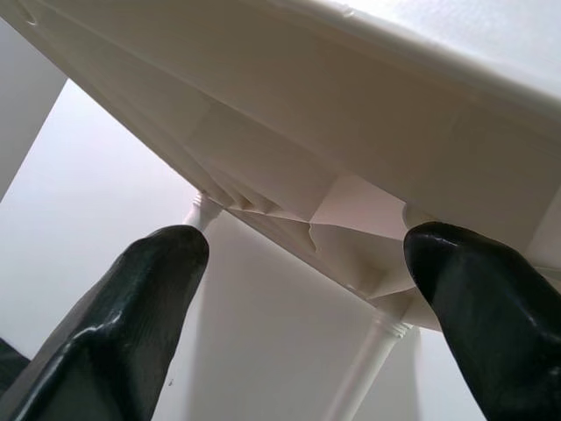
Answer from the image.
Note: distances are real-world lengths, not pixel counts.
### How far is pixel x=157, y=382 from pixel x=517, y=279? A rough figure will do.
~7 cm

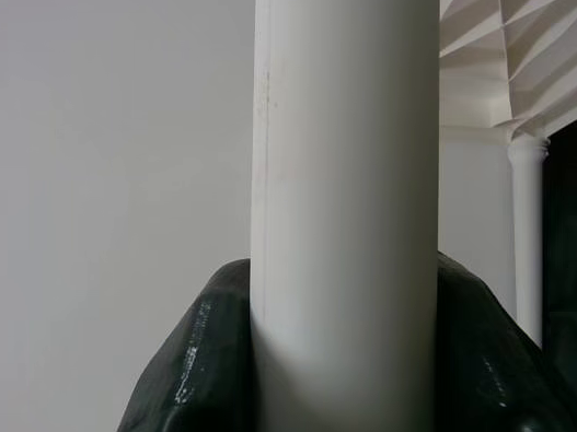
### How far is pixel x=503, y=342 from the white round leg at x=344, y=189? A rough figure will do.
~3 cm

